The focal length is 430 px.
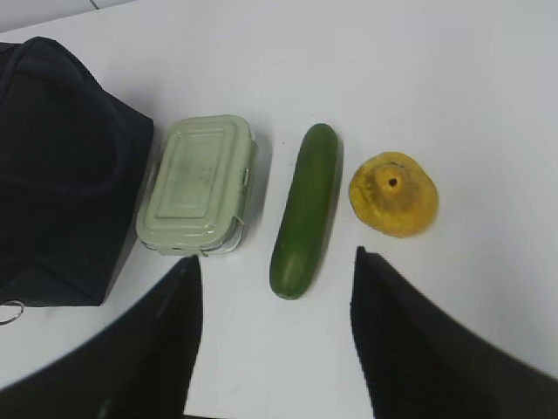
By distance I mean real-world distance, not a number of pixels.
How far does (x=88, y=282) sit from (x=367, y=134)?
31.5 centimetres

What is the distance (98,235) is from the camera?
42.1 centimetres

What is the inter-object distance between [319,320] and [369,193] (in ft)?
0.394

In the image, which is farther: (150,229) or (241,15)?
(241,15)

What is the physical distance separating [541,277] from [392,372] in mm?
302

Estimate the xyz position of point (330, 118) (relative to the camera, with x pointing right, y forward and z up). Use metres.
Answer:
(0.054, 0.469, 0.083)

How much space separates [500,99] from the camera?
415 millimetres

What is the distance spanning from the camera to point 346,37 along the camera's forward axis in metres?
0.517

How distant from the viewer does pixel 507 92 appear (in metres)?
0.417

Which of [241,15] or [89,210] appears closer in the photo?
[89,210]

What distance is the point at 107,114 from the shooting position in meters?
0.405

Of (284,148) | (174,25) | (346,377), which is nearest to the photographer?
(346,377)

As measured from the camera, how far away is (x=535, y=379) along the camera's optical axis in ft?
0.216

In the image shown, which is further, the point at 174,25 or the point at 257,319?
the point at 174,25

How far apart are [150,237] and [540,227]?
1.098 ft

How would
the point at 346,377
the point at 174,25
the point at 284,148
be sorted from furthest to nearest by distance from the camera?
the point at 174,25 → the point at 284,148 → the point at 346,377

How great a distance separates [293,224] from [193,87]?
27.6 centimetres

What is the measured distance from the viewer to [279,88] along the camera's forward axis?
513 mm

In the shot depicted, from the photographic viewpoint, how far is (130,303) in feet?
1.449

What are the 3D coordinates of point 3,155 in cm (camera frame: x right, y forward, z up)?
(-19.9, 30.9, 2.7)

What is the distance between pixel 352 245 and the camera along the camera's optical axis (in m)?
0.396

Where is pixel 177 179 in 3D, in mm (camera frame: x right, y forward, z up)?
(-101, 418, 14)

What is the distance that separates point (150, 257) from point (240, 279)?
0.362 ft
